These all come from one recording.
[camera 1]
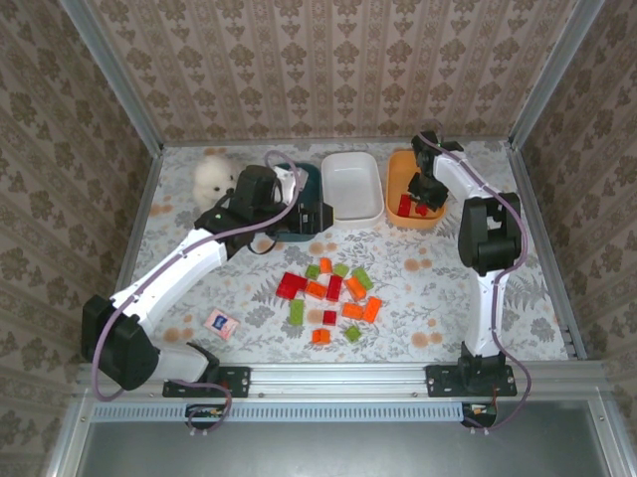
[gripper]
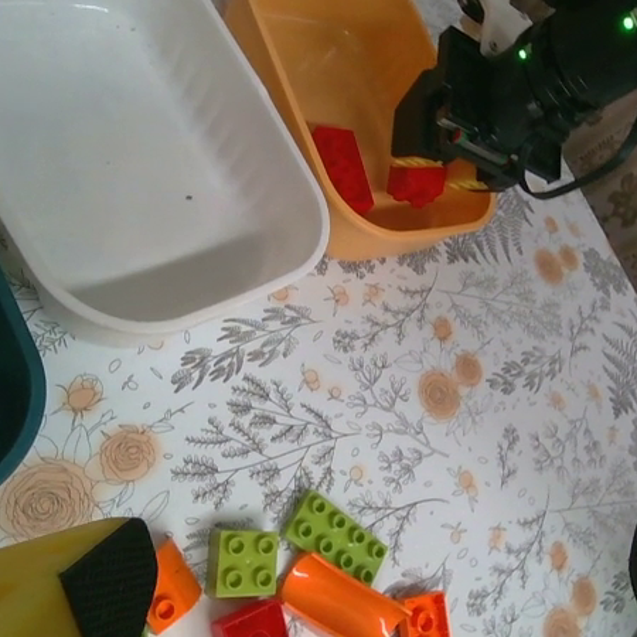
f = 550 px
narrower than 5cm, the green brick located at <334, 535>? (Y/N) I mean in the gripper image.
Y.
